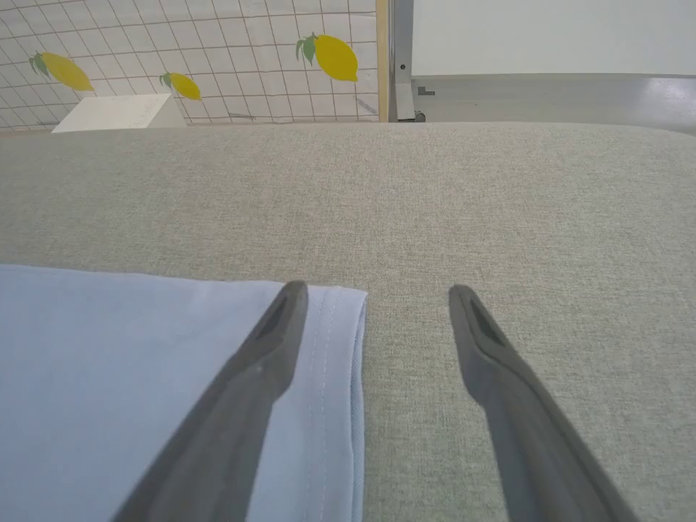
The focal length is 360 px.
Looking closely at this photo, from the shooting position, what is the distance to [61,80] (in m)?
0.81

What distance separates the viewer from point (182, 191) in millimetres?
255

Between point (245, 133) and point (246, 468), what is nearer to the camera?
point (246, 468)

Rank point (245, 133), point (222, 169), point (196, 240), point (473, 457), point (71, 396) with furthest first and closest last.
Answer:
point (245, 133) → point (222, 169) → point (196, 240) → point (71, 396) → point (473, 457)

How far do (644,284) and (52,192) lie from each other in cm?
39.0

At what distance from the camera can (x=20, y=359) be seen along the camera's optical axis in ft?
0.60

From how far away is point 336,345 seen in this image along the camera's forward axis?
170 mm

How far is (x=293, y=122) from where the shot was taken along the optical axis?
0.83m

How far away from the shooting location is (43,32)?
720 millimetres

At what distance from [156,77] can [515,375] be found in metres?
0.93

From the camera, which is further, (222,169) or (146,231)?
(222,169)

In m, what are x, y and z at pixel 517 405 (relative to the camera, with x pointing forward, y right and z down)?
(0.070, 0.034, 0.029)

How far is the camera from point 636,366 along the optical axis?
0.513 ft

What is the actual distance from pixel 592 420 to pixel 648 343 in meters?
0.05

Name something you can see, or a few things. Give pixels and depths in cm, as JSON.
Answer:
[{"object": "garment", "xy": [81, 376], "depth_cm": 17.3}, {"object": "white box", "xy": [119, 112], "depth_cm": 78.1}, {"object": "lemon-patterned tiled wall", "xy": [119, 58], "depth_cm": 75.3}]

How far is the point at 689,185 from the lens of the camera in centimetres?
23.0

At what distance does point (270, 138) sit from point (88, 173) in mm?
140

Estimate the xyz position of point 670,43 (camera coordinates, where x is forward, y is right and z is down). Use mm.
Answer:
(765, 747, -507)
